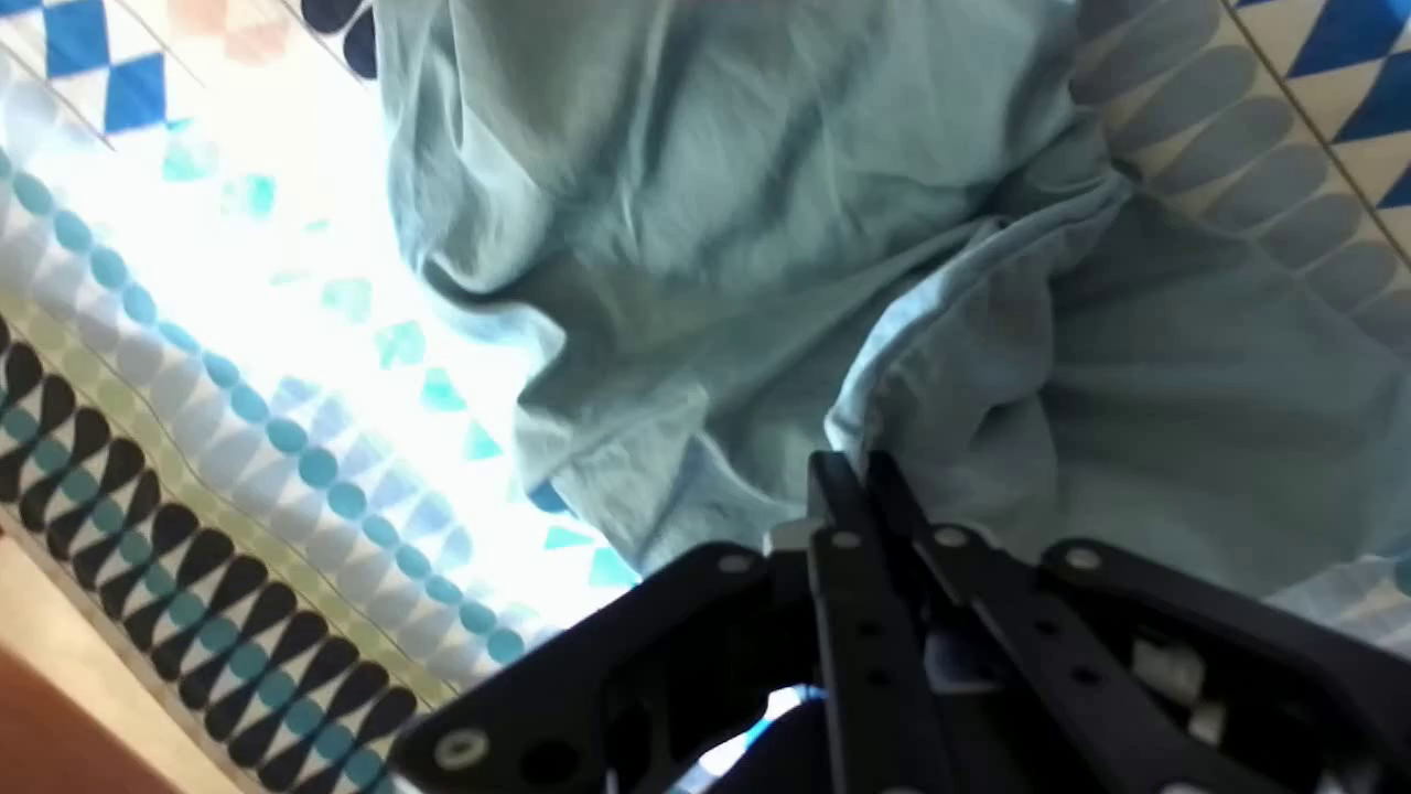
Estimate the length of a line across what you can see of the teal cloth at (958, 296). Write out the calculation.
Physical size ~ 27.3 cm
Opposite edges: (435, 296), (1312, 296)
Apparent size = 1312 - 435 = 877 px
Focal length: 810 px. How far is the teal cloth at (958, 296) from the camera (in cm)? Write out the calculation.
Depth = focal length * physical size / apparent size = 810 * 27.3 / 877 = 25.2 cm
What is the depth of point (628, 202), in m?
0.247
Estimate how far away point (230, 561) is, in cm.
38.2
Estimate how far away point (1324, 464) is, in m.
0.258
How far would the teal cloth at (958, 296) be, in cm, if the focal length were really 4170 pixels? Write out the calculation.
Depth = focal length * physical size / apparent size = 4170 * 27.3 / 877 = 129.8 cm
